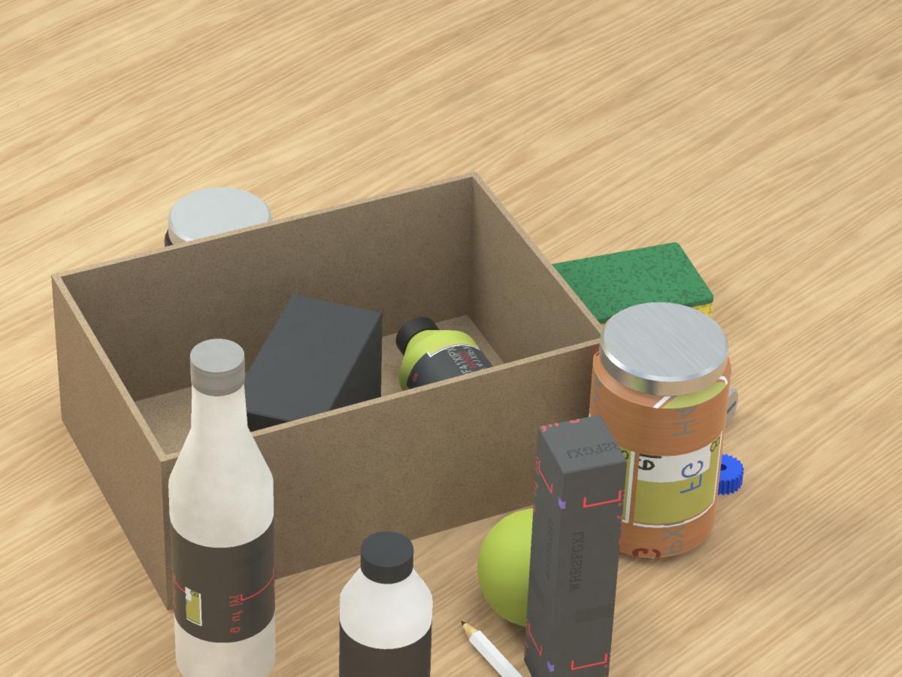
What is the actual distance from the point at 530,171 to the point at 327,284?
10.86 inches

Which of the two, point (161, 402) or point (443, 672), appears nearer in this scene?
point (443, 672)

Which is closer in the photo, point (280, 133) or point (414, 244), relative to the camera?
point (414, 244)

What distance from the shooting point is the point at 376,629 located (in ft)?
5.27

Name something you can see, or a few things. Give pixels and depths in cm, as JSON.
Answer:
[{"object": "bottle", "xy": [222, 528], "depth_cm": 161.3}, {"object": "box", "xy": [574, 549], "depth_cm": 161.3}]

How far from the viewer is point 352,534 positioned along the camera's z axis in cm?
177.7

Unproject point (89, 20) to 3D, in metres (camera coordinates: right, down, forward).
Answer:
(-0.290, -0.255, 2.282)

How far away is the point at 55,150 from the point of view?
2.14m

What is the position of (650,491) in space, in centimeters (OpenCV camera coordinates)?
(12.3, 9.4, 175.4)

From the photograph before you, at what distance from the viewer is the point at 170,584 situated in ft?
5.69

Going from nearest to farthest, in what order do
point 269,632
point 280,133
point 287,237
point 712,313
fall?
point 269,632 → point 287,237 → point 712,313 → point 280,133

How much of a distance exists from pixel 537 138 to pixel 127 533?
536mm

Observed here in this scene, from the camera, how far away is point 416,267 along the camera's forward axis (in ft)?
6.36

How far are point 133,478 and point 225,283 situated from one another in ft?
0.60

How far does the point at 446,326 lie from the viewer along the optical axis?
6.477 ft

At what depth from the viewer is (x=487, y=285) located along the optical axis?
193.7 centimetres

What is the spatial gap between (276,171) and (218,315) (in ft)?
0.85

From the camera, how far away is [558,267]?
197.6cm
